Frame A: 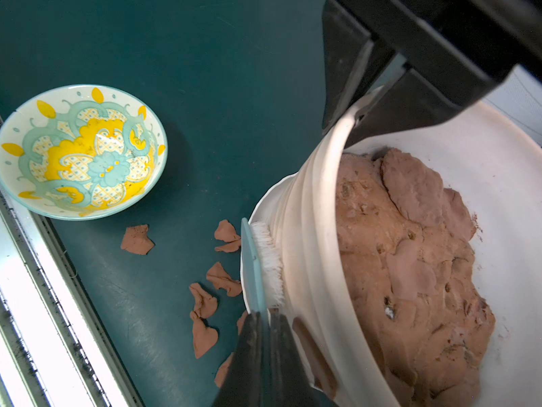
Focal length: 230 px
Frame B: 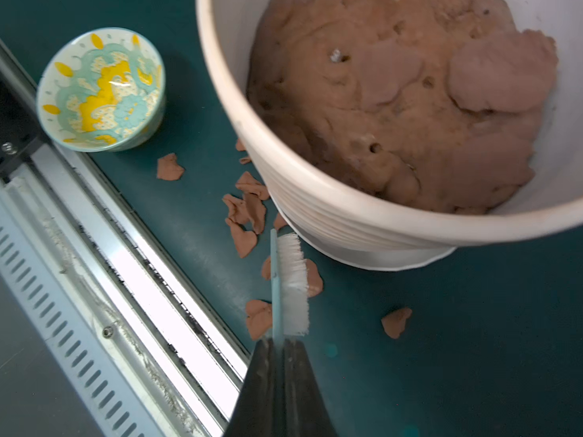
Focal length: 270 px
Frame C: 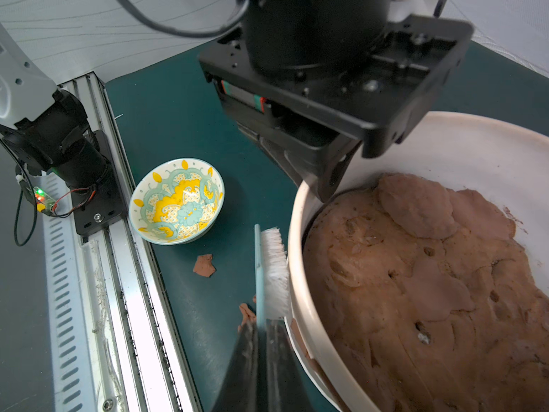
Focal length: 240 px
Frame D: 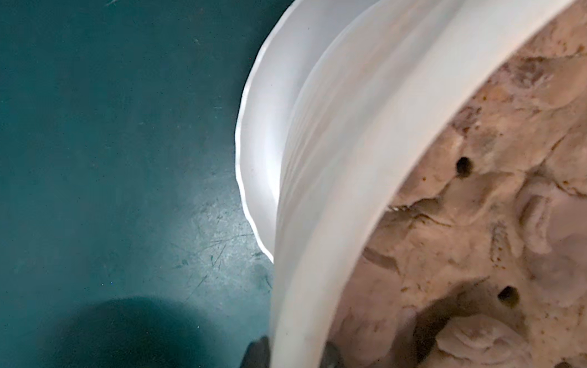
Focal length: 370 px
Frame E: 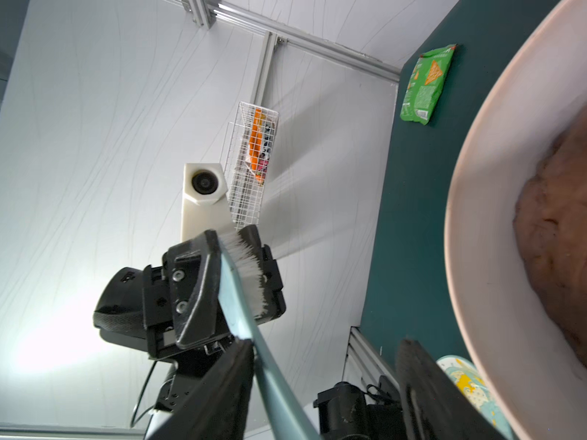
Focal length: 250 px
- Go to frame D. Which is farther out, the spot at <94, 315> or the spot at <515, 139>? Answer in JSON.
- {"result": "spot at <94, 315>"}
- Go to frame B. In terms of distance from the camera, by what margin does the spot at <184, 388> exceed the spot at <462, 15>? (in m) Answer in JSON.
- {"result_m": 0.076}
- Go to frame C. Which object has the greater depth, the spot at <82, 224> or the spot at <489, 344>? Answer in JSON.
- {"result": "spot at <82, 224>"}
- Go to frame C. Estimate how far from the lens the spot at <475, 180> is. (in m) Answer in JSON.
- {"result_m": 0.216}
